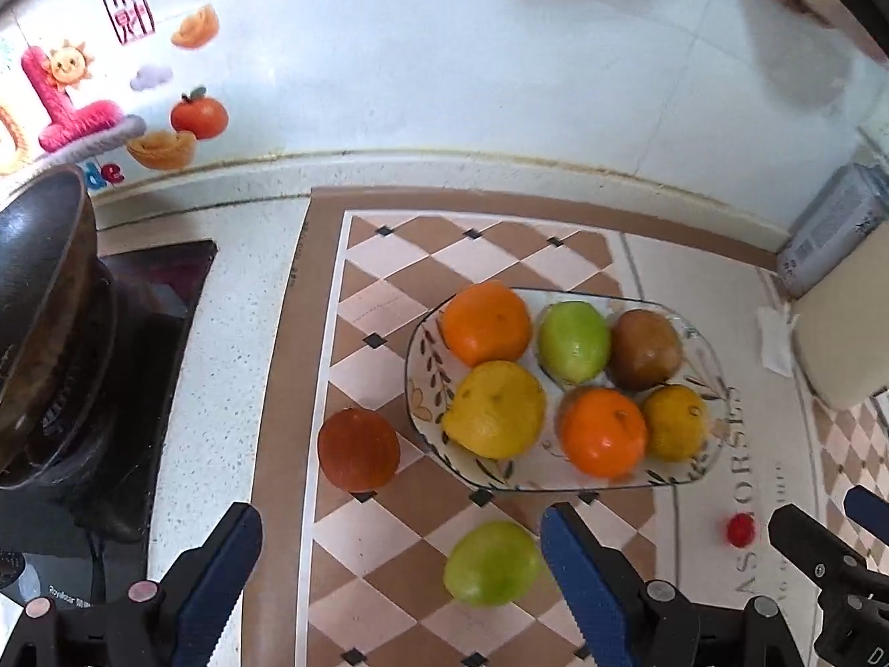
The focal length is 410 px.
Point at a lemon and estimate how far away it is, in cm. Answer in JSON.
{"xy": [494, 414], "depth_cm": 23.3}
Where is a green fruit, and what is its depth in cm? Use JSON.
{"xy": [494, 565], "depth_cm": 21.9}
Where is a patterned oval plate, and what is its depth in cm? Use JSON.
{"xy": [435, 372], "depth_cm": 30.0}
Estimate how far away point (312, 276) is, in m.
0.350
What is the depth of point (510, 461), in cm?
27.7
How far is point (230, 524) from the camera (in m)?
0.098
